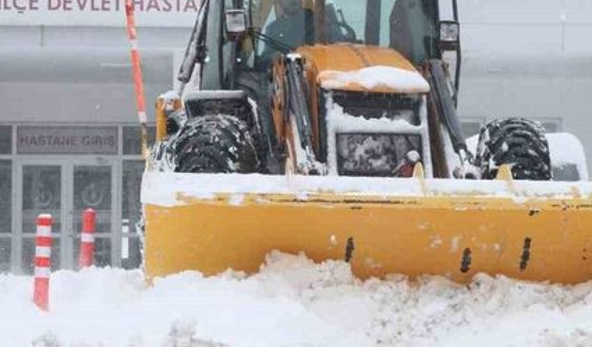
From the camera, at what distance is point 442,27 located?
8918 millimetres

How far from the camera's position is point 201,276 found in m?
7.10

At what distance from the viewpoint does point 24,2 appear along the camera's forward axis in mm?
17312

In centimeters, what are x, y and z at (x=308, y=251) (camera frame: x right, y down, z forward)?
(7, 41, 718)

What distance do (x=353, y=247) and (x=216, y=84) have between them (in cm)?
224

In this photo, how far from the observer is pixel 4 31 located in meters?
17.5

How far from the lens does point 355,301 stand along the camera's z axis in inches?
272

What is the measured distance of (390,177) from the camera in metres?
7.44

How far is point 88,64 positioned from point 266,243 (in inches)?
480

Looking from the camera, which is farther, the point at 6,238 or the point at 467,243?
the point at 6,238

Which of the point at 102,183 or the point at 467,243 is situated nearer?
the point at 467,243

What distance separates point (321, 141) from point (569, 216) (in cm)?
152

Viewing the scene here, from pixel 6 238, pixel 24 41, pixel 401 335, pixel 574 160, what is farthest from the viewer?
pixel 6 238

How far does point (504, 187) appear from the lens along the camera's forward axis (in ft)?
22.5

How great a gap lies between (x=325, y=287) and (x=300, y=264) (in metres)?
0.20

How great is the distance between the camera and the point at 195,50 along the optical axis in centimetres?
943

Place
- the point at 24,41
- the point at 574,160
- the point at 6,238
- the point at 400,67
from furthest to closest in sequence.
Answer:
the point at 6,238 → the point at 24,41 → the point at 574,160 → the point at 400,67

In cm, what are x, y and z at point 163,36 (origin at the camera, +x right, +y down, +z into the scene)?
(-167, -174, 1753)

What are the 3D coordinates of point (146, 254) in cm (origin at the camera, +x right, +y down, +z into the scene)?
(-79, 43, 737)

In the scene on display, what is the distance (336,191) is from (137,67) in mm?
2737

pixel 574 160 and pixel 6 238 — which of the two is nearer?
pixel 574 160

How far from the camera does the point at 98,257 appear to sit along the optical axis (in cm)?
2166

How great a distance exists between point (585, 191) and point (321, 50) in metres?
2.07
